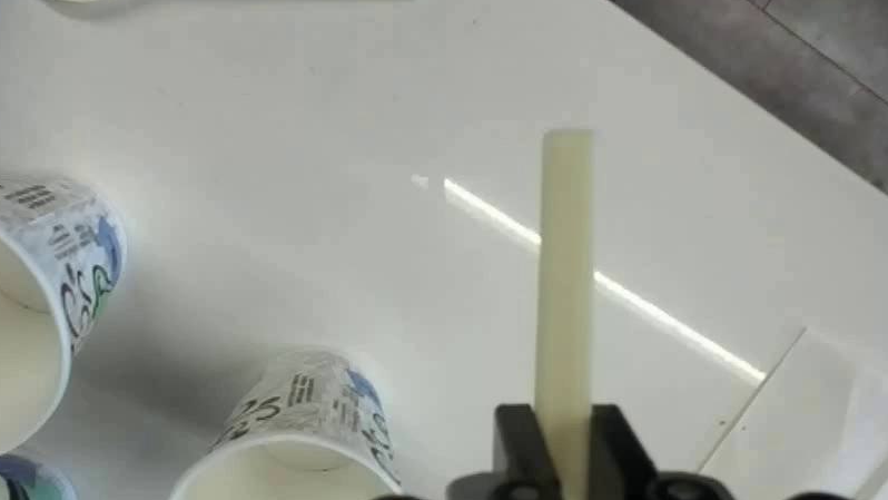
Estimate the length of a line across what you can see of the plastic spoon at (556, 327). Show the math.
Real size ~ 1.1 cm
Edge pixels: (537, 327), (591, 329)
Apparent size = sqrt((591 - 537)**2 + (329 - 327)**2) = 54 px
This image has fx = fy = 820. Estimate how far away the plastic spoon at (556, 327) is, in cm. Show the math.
Distance from the camera = focal length * real size / apparent size = 820 * 1.1 / 54 = 16.7 cm
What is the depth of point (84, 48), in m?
0.320
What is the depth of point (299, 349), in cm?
37.0
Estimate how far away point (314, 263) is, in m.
0.357
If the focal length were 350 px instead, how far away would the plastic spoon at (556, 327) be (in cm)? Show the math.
Distance from the camera = focal length * real size / apparent size = 350 * 1.1 / 54 = 7.1 cm
